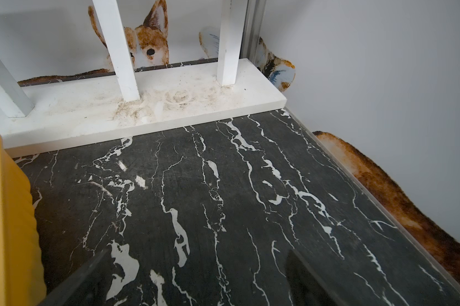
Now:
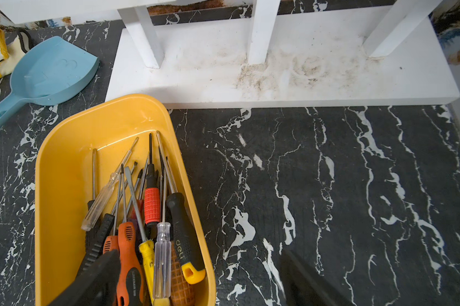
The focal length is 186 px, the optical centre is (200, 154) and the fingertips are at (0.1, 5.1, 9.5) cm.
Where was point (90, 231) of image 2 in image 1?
out of view
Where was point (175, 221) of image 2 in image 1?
out of view
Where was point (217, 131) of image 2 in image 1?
[94, 163]
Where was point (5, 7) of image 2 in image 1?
out of view
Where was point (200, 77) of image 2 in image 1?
[73, 117]
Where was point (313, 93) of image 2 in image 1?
[185, 113]
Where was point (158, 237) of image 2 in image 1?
out of view
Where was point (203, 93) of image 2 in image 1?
[75, 129]
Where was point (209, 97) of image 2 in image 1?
[82, 131]
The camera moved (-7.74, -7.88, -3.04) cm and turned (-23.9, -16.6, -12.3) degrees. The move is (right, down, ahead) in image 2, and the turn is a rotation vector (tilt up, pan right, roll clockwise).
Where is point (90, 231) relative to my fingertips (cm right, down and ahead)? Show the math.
Same point in image 1: out of view, so can't triangulate
Depth by eye ≈ 23.5 cm
Right of the camera ≈ -14.0 cm
Down from the camera ≈ 9.1 cm
From the fingertips = (right, down, depth) - fingertips = (-14.0, 9.1, 23.5) - (0.1, 5.1, 9.5) = (-14.1, 4.0, 14.0) cm
Would closing now pinch that exact spot? no
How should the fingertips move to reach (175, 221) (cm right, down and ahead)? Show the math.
Same point in image 1: out of view, so can't triangulate
Depth by eye ≈ 20.3 cm
Right of the camera ≈ -2.7 cm
Down from the camera ≈ 6.9 cm
From the fingertips = (right, down, depth) - fingertips = (-2.7, 6.9, 20.3) - (0.1, 5.1, 9.5) = (-2.8, 1.8, 10.8) cm
Would closing now pinch that exact spot? no
